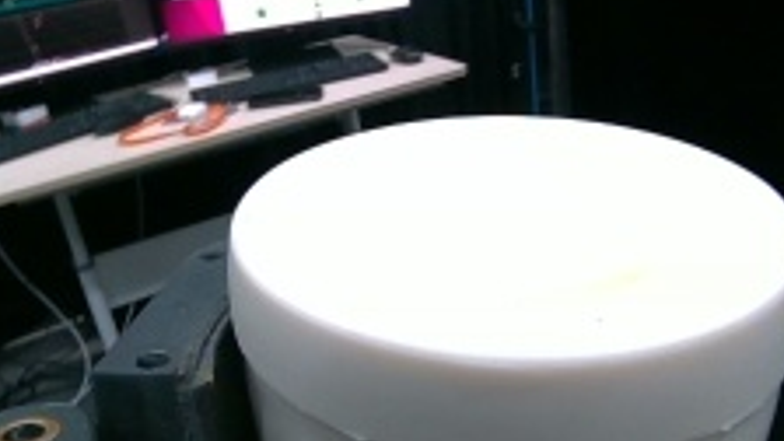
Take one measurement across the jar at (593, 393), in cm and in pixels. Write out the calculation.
Real size ≈ 4.8 cm
Opposite edges: (253, 393), (778, 393)
Apparent size = 778 − 253 = 525 px
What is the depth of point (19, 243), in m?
1.812
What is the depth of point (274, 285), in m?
0.066
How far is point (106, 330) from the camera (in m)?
1.715
